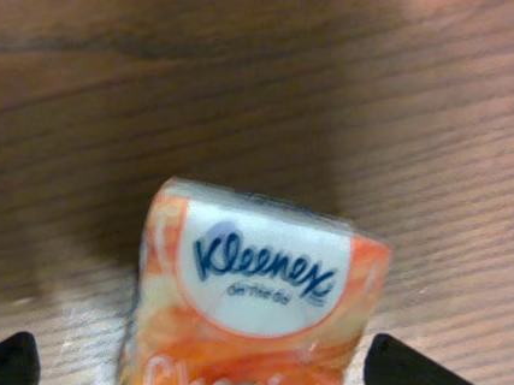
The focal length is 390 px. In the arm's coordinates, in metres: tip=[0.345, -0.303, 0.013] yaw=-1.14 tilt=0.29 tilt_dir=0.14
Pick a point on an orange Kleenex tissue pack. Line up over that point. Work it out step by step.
Orange Kleenex tissue pack: pixel (261, 272)
Where the gripper would land: (195, 355)
Offset right in the image ~ 0.012 m
Offset up in the image ~ 0.025 m
Image right, in the arm's axes = (cos(yaw), sin(yaw)) = (cos(-1.14), sin(-1.14)) = (0.418, -0.909)
Image up, in the arm's axes = (-sin(yaw), cos(yaw)) = (0.909, 0.418)
Move = offset right * image right + offset up * image up = 0.012 * (0.418, -0.909) + 0.025 * (0.909, 0.418) = (0.028, 0.000) m
Goal = tip + move = (0.345, -0.303) + (0.028, 0.000) = (0.373, -0.303) m
Distance to move = sqrt(0.028**2 + 0.000**2) = 0.028 m
Lined up before the move (within 0.02 m)? 0.028 >= 0.02, so no
